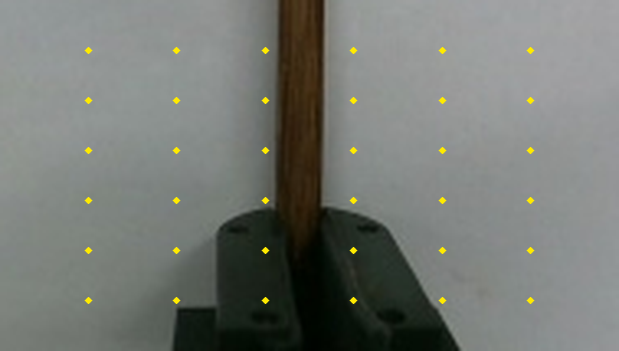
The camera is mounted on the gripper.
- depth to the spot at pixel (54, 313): 4in
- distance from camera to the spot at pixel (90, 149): 4in
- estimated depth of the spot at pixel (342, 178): 4in
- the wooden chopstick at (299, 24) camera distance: 4in
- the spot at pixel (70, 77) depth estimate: 4in
